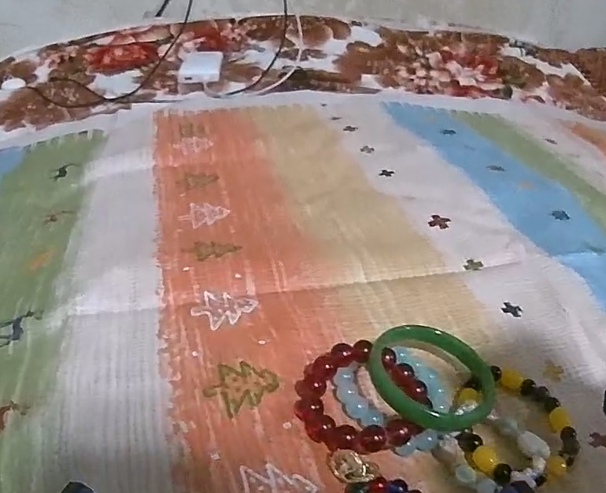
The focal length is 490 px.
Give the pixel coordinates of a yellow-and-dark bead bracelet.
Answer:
[528, 442]

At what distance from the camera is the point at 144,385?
251 mm

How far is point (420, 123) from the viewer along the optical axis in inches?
25.57

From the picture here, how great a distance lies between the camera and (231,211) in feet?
1.375

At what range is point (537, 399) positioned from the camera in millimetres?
254

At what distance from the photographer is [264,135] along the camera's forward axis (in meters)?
0.572

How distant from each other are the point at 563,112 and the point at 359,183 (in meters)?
0.614

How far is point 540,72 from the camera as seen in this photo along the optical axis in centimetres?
93.7

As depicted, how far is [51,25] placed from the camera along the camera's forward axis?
2.746 ft

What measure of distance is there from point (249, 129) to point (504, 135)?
35.9 centimetres

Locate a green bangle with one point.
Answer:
[433,376]

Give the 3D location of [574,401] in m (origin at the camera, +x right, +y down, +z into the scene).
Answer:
(0.168, 0.087, 0.253)

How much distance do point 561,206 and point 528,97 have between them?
0.503 meters

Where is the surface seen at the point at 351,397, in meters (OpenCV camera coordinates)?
(0.027, 0.081, 0.252)

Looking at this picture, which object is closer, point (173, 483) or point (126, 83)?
point (173, 483)

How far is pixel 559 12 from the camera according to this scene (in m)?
1.033

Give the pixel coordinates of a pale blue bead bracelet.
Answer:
[372,413]

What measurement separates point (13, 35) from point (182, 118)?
566 mm

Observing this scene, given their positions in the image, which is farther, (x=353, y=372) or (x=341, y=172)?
(x=341, y=172)

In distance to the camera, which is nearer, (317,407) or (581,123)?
(317,407)
